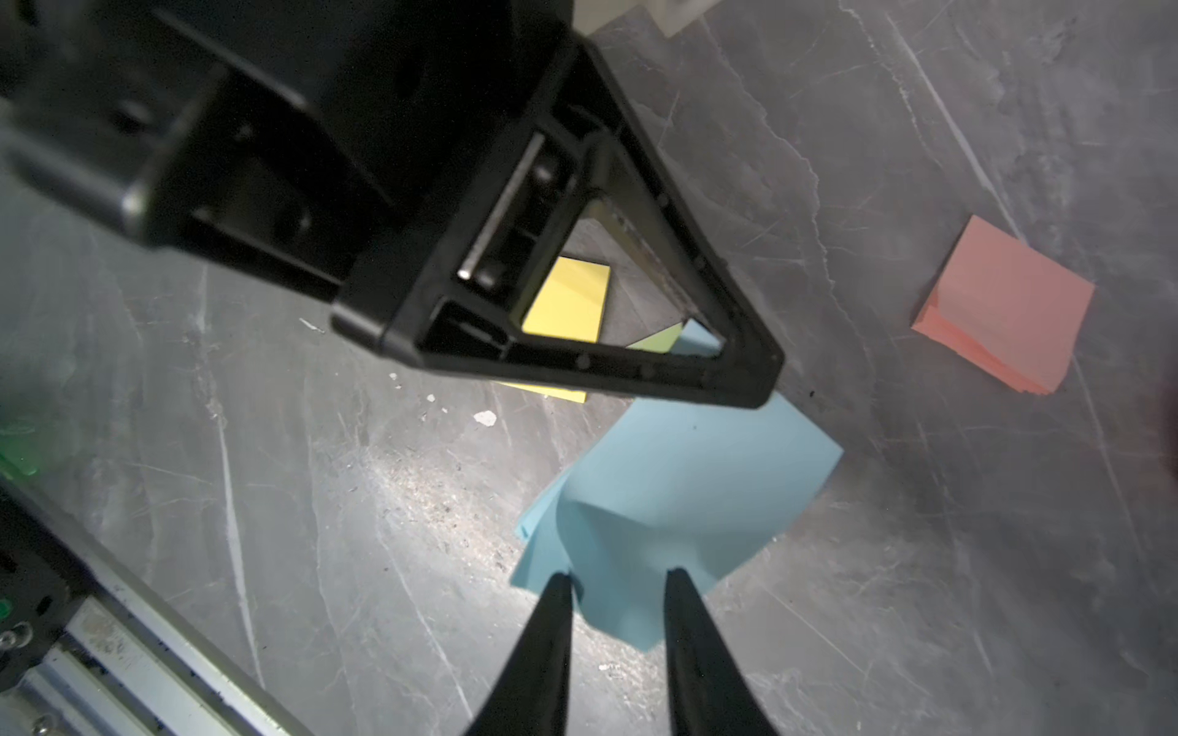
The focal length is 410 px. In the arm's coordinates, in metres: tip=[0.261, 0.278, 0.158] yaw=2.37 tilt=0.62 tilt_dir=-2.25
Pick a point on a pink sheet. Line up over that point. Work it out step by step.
Pink sheet: pixel (1004, 308)
Spot straight below the gripper: (625, 495)
Error right in the picture: about 0.212 m
Error up in the picture: about 0.100 m
Picture right, in the arm's axes = (cos(yaw), sin(yaw)) = (cos(2.37), sin(2.37)) = (-0.717, 0.697)
Picture up, in the arm's axes = (-sin(yaw), cos(yaw)) = (-0.697, -0.717)
Move = error right * picture right + error up * picture up = 0.212 * (-0.717, 0.697) + 0.100 * (-0.697, -0.717) = (-0.222, 0.076) m
Target = tip + move = (0.261, 0.278) + (-0.222, 0.076) = (0.039, 0.354) m
Distance to move = sqrt((-0.222)^2 + 0.076^2) = 0.235 m
Lined up before moving (within 0.02 m)? 0.235 >= 0.02, so no
